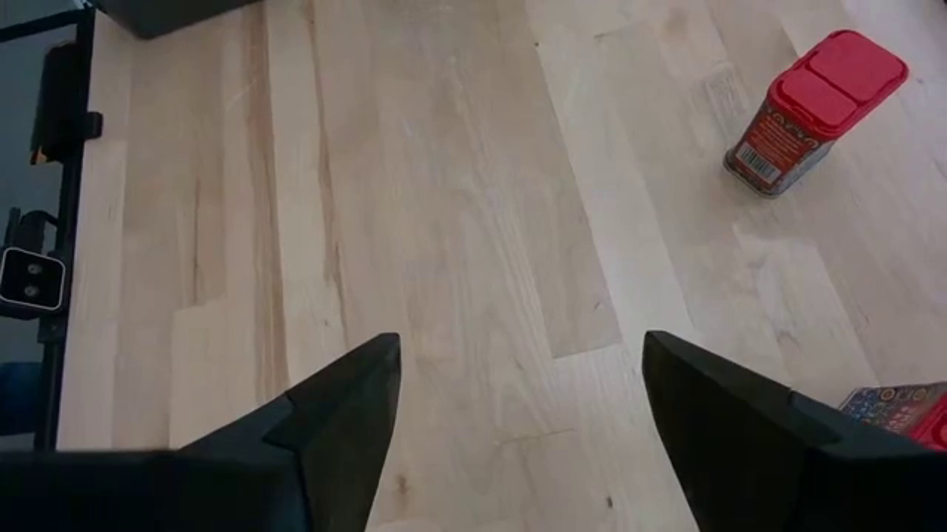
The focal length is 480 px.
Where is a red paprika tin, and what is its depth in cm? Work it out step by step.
Location: (844, 79)
Edges: (779, 76), (837, 138)
Apparent span = sqrt((837 - 779)**2 + (138 - 76)**2) = 85 px
Actual span ~ 4.7 cm
Distance from the camera = focal length * actual span / apparent span = 480 * 4.7 / 85 = 26.5 cm
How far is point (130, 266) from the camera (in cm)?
38.9
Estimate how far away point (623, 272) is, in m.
0.33
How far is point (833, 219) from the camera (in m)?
0.32
